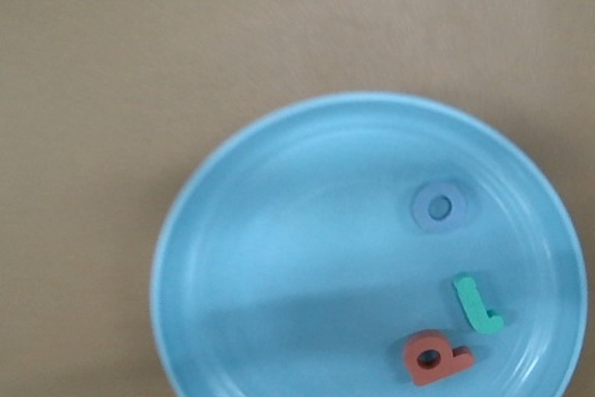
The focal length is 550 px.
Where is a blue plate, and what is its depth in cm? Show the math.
Location: (315, 244)
Edge pixels: (152, 297), (585, 297)
Size in the image = 585 − 152 = 433 px
Actual size ≈ 19.8 cm
Depth = focal length × actual size ÷ size in the image = 550 × 19.8 ÷ 433 = 25.2 cm
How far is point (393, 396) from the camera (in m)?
0.276
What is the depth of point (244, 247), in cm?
26.4
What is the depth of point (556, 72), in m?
0.250
